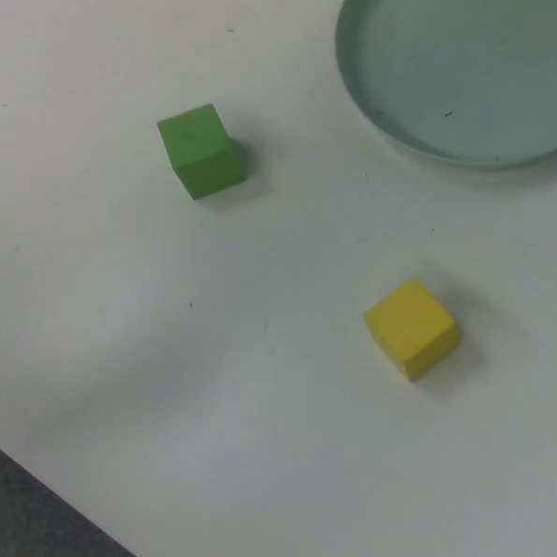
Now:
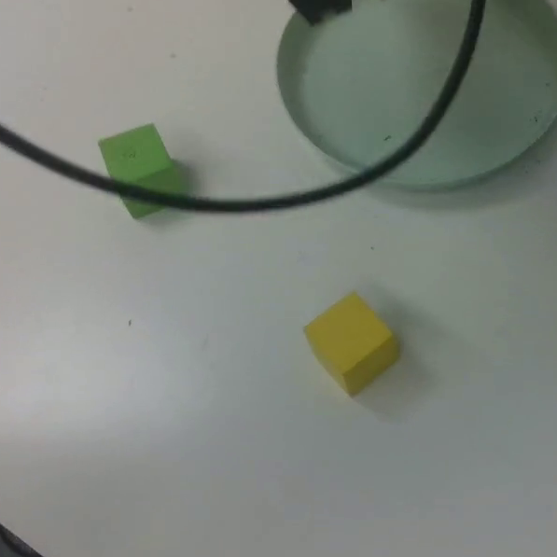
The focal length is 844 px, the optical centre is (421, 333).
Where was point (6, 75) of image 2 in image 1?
[66, 49]
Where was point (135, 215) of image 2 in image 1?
[195, 197]
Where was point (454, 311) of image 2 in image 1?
[517, 296]
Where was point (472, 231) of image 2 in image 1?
[536, 213]
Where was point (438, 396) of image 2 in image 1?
[500, 385]
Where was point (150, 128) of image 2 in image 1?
[209, 108]
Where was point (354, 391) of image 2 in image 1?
[413, 377]
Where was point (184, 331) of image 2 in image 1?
[245, 315]
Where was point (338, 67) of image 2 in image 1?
[398, 38]
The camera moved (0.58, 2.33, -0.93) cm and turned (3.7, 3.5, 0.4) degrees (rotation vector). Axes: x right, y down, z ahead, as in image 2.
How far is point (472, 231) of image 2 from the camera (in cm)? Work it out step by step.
In image 1: (536, 213)
Lens distortion: small
Without the rotation = (536, 213) rotated by (-3.7, -3.5, -0.4) degrees = (483, 268)
Parallax in y = 268 - 231 = 37 px
Pixels from centre = 268 - 333 = -65 px
Depth = (focal length * move down - pixels from centre * move ahead) / parallax = (844 * 2.33 - (-65) * (-0.93)) / 37 = (1966.52 - 60.45) / 37 = 1906.07 / 37 = 51.5 cm
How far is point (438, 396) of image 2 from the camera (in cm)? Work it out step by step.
In image 1: (500, 385)
Lens distortion: small
Without the rotation = (500, 385) rotated by (-3.7, -3.5, -0.4) degrees = (449, 439)
Parallax in y = 439 - 396 = 43 px
Pixels from centre = 439 - 333 = 106 px
Depth = (focal length * move down - pixels from centre * move ahead) / parallax = (844 * 2.33 - 106 * (-0.93)) / 43 = (1966.52 - (-98.58)) / 43 = 2065.1 / 43 = 48.0 cm
